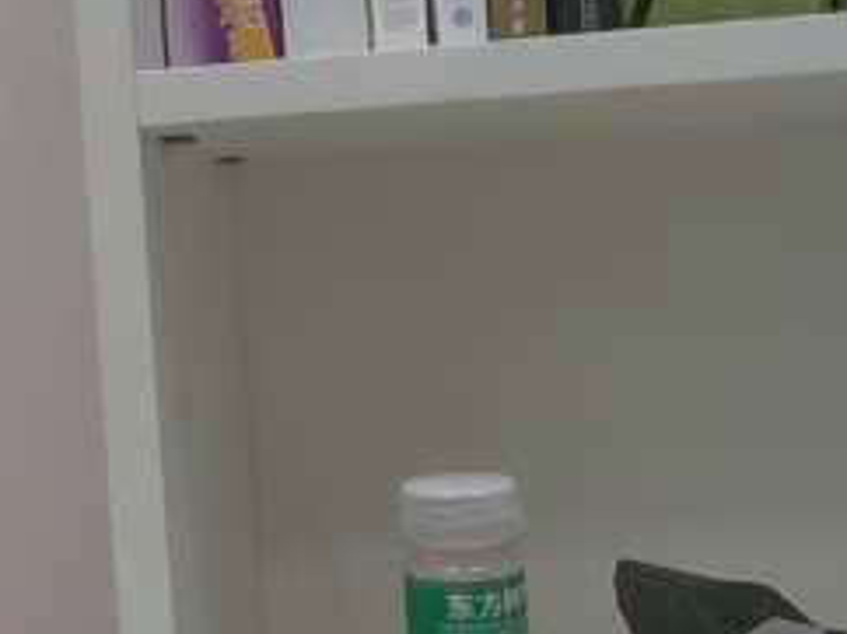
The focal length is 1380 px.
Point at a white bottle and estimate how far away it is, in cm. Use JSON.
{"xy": [463, 586], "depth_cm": 44.9}
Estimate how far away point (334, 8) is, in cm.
48.8
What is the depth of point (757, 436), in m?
0.646
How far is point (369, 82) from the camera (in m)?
0.430
